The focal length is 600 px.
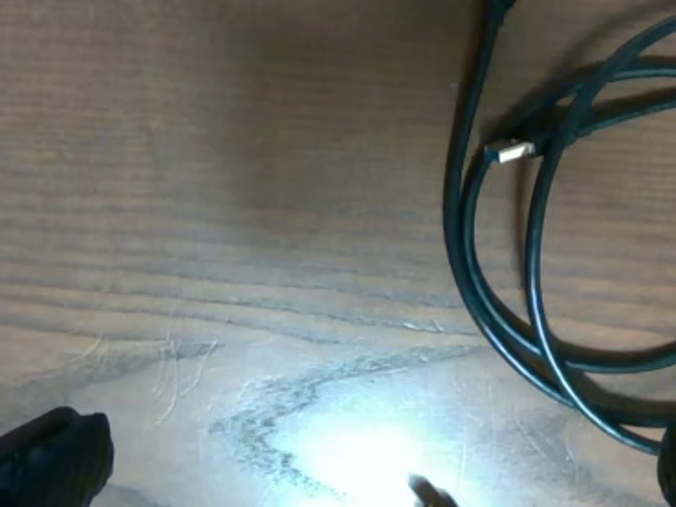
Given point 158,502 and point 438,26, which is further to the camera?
point 158,502

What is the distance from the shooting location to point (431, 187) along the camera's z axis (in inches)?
8.87

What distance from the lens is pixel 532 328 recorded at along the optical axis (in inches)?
8.71

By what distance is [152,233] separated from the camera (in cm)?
23.0

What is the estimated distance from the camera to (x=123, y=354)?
23.4 cm

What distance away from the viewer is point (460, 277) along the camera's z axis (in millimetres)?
224

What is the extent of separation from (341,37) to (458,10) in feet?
0.150

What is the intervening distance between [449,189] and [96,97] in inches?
5.34

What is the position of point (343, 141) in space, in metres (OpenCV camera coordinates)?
(0.003, -0.042, 0.225)

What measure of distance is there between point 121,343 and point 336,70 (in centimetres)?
13.1

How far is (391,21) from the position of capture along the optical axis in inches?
8.67

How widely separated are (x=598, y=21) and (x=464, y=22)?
52 millimetres

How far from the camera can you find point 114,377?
235 mm

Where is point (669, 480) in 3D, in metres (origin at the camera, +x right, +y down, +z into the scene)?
(0.054, 0.037, 0.093)

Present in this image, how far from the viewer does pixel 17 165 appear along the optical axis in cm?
22.9

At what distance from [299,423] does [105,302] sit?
0.087m

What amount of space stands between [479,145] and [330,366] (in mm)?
103

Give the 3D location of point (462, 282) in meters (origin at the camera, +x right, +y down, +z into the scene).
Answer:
(0.048, 0.011, 0.224)

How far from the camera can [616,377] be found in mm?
230
